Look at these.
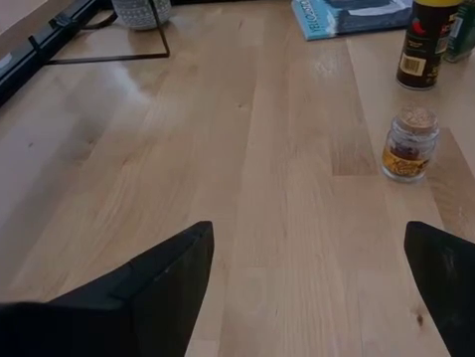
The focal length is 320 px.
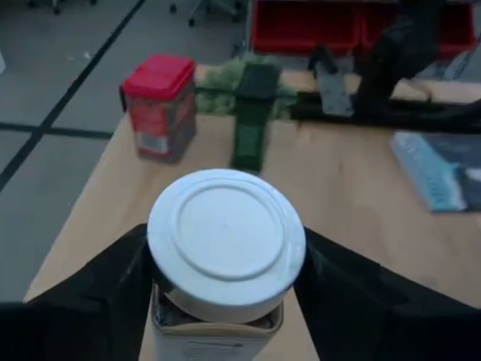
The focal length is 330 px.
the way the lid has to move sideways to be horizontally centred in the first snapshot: left.
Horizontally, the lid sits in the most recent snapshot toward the left.
